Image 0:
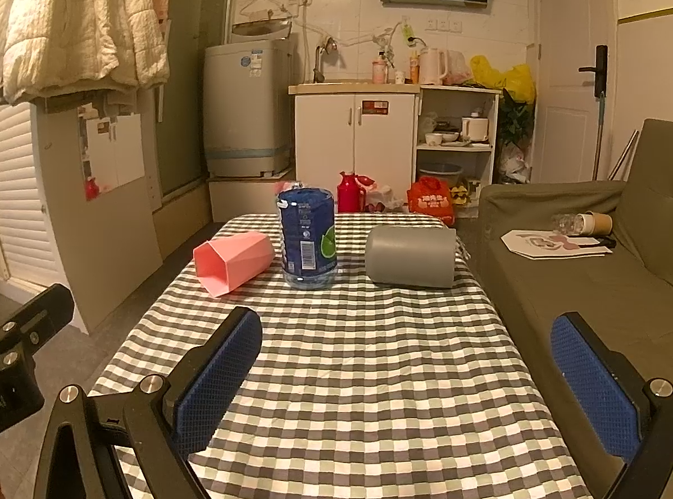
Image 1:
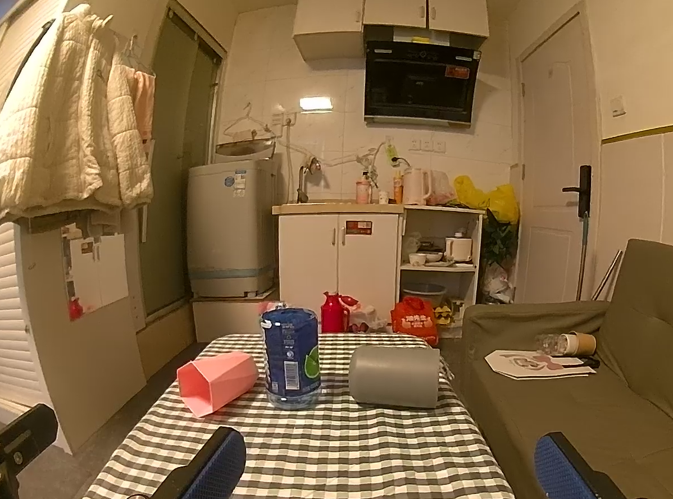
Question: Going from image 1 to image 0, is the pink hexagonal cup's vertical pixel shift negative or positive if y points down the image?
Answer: negative

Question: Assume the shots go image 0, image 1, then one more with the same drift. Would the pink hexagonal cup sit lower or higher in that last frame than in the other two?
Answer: lower

